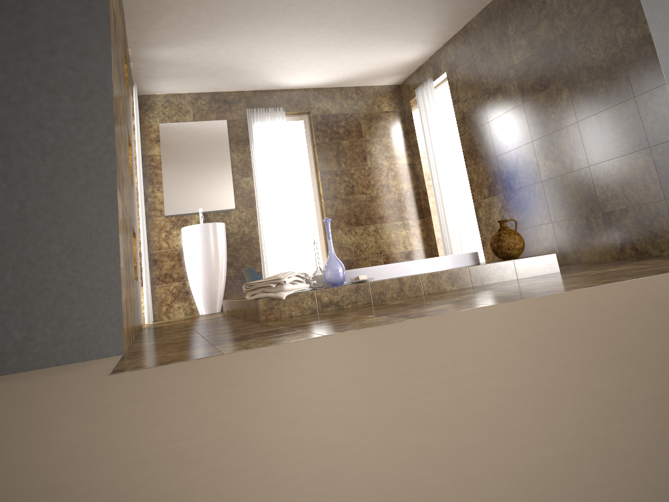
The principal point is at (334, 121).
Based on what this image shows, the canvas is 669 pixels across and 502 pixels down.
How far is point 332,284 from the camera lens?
10.9 feet

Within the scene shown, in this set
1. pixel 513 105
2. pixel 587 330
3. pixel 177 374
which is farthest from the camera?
pixel 513 105

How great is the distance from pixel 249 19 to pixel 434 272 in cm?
281

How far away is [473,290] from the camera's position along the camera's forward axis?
10.3 ft

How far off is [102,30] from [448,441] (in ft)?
8.41

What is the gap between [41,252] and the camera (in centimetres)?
236

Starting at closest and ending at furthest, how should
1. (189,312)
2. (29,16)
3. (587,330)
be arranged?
(587,330) → (29,16) → (189,312)

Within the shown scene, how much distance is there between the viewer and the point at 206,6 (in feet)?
15.6

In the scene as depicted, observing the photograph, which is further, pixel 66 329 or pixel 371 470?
pixel 66 329

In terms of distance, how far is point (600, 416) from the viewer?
2.00 feet

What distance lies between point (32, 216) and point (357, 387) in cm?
195

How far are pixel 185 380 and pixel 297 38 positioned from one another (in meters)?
4.52

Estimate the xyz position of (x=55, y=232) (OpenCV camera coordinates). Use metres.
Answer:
(-1.18, 0.47, 2.40)

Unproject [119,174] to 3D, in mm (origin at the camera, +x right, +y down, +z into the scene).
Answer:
(-1052, 260, 2768)

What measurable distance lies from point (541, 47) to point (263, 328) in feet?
11.1

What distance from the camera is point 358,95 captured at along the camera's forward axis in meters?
7.30

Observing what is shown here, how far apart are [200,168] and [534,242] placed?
3.64 m

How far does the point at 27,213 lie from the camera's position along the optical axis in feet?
7.83

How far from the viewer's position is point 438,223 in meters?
6.86

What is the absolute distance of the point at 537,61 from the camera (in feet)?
15.9

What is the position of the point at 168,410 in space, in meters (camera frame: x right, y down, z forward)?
(-0.30, 0.52, 1.01)

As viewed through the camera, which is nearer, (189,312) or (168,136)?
(189,312)

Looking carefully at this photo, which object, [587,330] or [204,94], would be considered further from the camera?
[204,94]
